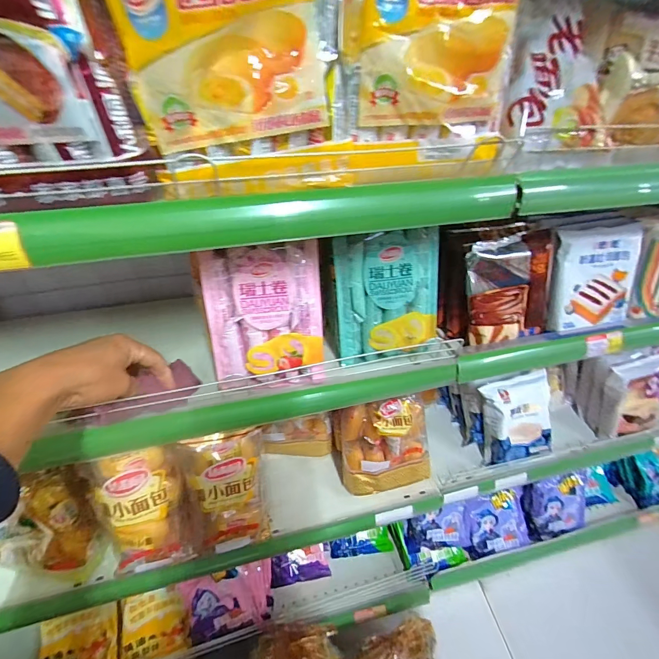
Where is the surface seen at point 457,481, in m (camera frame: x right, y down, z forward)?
(0.237, 0.282, 0.647)

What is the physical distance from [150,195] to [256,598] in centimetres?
76.7

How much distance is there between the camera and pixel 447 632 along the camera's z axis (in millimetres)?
893

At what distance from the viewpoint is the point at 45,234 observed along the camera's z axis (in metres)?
0.277

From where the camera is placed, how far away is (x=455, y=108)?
0.312 meters

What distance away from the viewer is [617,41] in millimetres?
388

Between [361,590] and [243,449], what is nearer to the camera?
[243,449]

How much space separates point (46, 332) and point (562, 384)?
1.054 metres

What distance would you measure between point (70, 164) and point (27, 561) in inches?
22.37

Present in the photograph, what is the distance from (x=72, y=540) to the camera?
0.496 m

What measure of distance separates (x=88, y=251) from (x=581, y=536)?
1382mm

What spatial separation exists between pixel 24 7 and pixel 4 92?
0.050 meters

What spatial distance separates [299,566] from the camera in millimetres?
768

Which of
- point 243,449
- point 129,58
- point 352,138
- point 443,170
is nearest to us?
point 129,58

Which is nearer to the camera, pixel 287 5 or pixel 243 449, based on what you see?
pixel 287 5

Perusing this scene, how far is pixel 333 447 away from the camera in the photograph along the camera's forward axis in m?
0.682

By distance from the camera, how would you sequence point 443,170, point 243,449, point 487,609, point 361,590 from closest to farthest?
point 443,170 < point 243,449 < point 361,590 < point 487,609

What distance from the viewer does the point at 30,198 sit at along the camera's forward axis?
0.265m

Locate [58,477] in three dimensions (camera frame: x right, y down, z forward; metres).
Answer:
(-0.364, 0.198, 0.469)

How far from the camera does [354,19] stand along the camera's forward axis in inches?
10.61

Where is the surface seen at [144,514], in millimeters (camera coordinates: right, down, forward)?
(-241, 241, 455)

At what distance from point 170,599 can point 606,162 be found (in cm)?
98.8

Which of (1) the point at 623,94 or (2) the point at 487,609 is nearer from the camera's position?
(1) the point at 623,94
